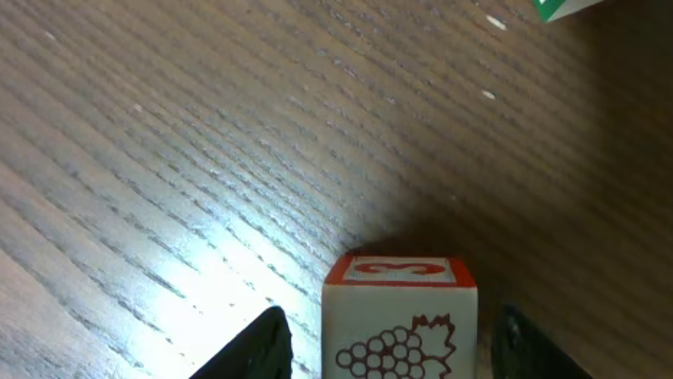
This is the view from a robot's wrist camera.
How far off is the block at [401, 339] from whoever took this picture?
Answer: Looks like 8.6 centimetres.
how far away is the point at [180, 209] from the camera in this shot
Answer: Close to 12.6 centimetres.
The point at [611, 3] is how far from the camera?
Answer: 10.6 centimetres, roughly.
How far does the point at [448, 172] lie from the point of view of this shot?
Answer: About 11.4 centimetres.
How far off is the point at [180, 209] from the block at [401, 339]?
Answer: I get 6.9 centimetres.
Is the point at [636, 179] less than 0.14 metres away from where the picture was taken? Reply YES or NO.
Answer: YES
